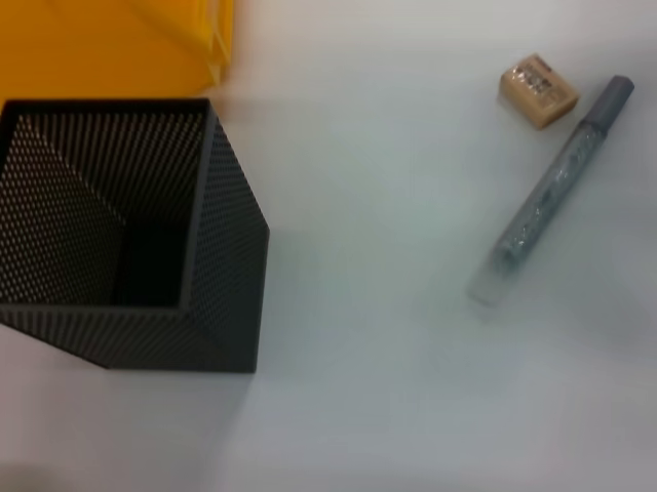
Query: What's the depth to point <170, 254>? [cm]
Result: The depth is 30.4 centimeters.
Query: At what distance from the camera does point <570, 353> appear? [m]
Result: 0.269 meters, roughly.
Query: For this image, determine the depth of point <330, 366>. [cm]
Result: About 27.7 centimeters.
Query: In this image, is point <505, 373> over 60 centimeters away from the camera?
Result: No
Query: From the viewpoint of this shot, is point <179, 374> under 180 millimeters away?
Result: No
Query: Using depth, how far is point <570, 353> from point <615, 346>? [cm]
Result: Roughly 1.9 centimeters.
